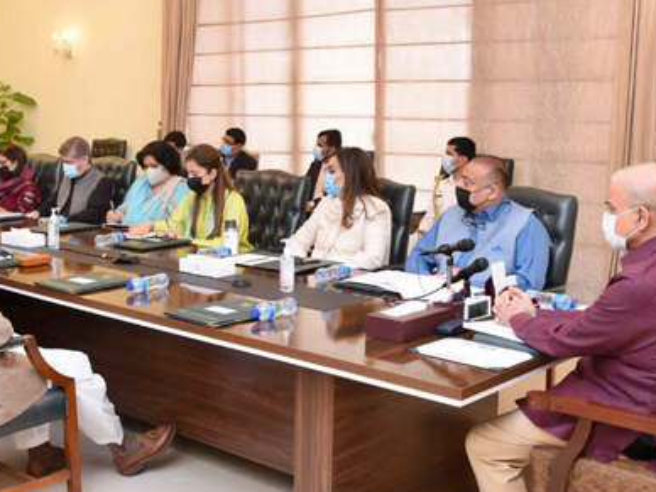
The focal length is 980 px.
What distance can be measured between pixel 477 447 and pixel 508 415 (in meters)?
0.13

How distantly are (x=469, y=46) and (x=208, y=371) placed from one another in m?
4.19

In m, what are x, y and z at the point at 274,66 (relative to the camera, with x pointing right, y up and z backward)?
(-0.46, 1.54, -8.45)

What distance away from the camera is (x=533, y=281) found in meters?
4.01

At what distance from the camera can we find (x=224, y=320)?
308cm

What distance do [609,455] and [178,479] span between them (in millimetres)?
1700

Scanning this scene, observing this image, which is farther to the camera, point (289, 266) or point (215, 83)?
point (215, 83)

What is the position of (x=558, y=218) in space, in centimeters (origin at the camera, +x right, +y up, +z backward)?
(100, 12, -436)

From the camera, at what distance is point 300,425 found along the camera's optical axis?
293cm

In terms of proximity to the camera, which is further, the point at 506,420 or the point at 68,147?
the point at 68,147

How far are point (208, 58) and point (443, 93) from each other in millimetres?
2601

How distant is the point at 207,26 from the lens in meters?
8.91

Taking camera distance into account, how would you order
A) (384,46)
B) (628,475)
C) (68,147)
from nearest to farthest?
1. (628,475)
2. (68,147)
3. (384,46)

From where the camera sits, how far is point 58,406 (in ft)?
10.6

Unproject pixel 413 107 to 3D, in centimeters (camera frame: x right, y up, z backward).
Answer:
(64, 104, -748)

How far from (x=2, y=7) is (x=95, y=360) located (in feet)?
25.8

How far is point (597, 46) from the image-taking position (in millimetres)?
6424

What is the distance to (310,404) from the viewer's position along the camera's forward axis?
289cm

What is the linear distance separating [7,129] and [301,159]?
13.3 ft

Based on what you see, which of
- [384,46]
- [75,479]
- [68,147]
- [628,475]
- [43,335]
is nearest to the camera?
[628,475]

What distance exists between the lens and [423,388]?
2.48 m

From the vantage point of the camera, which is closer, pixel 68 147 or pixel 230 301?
pixel 230 301

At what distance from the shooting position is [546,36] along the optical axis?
6643 millimetres
